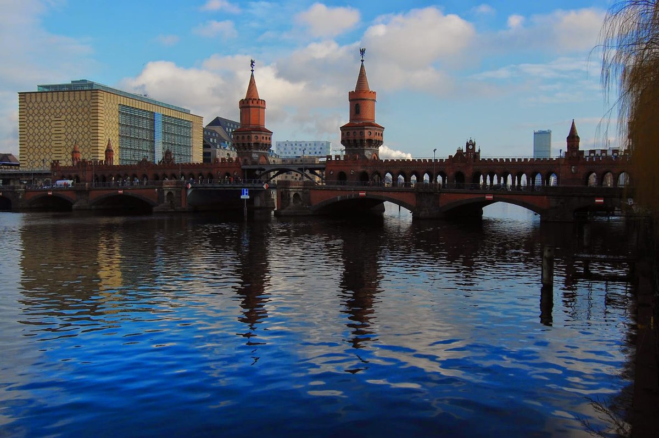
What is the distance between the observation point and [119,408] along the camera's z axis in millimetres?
13289

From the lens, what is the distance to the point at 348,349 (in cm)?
1788

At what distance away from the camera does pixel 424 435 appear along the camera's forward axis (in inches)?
475

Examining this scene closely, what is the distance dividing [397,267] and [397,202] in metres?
41.5

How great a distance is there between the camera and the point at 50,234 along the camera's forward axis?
188ft

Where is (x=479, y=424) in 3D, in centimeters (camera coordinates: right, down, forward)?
(335, 461, 1252)

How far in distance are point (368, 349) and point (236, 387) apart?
494 centimetres

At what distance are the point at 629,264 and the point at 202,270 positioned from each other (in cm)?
2568

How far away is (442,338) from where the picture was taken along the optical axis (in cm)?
1927

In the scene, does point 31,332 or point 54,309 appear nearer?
point 31,332

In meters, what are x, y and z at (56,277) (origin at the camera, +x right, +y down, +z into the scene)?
(-15.28, 3.27, 31.22)

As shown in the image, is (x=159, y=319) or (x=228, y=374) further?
(x=159, y=319)

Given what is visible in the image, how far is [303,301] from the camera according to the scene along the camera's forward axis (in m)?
25.2

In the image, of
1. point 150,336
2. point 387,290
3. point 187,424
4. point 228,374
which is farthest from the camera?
point 387,290

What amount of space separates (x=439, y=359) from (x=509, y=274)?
57.9 ft

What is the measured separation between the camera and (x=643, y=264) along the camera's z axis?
3061 cm

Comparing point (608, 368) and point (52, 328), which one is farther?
point (52, 328)

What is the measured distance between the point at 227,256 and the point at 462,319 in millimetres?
23509

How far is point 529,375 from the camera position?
15.6 m

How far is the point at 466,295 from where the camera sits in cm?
2680

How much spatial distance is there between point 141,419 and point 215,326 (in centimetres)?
802

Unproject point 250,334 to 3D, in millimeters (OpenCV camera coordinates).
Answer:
(-2763, 4053, 19578)

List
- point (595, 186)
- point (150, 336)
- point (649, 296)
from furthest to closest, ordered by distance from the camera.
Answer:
point (595, 186) > point (649, 296) > point (150, 336)
